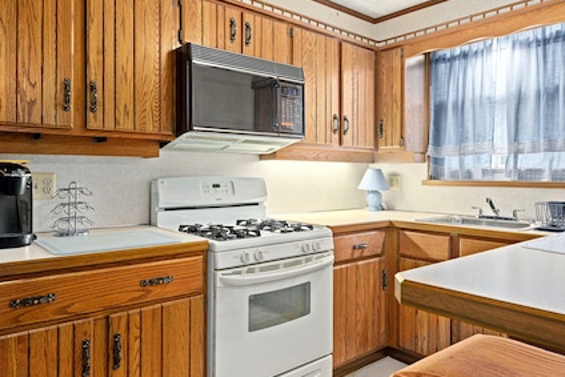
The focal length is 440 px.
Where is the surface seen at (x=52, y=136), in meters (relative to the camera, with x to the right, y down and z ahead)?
(-1.06, -0.24, 1.99)

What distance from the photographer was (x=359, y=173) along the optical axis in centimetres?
372

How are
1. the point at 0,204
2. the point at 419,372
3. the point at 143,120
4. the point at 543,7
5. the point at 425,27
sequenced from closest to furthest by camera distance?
the point at 419,372 < the point at 0,204 < the point at 143,120 < the point at 543,7 < the point at 425,27

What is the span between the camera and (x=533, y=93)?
9.53 feet

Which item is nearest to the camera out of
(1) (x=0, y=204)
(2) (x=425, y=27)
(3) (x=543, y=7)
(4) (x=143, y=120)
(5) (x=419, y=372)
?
(5) (x=419, y=372)

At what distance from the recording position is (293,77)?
2645 mm

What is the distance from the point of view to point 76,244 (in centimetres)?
178

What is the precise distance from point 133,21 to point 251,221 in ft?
4.10

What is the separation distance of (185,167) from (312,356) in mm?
1277

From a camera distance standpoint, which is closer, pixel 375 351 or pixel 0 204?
pixel 0 204

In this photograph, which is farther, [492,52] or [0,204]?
[492,52]

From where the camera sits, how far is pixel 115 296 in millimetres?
1710

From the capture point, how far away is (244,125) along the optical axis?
2.41 meters

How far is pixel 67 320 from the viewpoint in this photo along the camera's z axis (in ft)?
5.26

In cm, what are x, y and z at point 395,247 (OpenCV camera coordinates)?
(73, 38, 289)

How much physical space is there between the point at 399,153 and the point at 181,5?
2.03 metres

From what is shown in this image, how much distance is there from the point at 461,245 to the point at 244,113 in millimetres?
1438

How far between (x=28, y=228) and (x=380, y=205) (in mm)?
2489

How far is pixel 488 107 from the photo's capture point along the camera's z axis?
10.2ft

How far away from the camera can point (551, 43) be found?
280cm

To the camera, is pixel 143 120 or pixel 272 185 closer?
pixel 143 120

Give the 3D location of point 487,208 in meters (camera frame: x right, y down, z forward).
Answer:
(1.41, 0.13, 3.09)

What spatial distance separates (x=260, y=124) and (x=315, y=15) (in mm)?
1224
